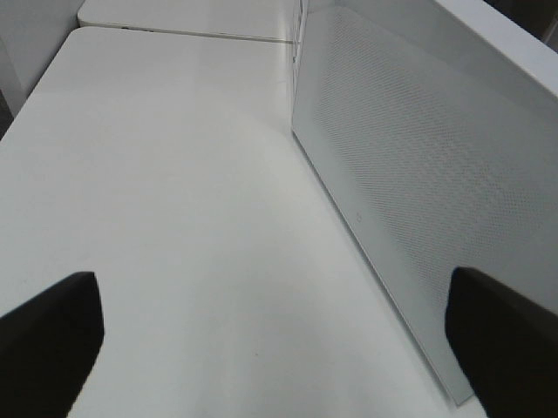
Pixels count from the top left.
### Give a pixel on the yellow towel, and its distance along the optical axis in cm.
I don't see the yellow towel anywhere in the frame.

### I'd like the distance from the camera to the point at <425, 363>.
about 35 cm

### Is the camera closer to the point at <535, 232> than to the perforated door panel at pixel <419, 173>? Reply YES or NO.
YES

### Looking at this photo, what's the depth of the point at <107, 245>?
about 41 cm

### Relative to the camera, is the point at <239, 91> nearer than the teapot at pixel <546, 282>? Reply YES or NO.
I can't see the teapot here.

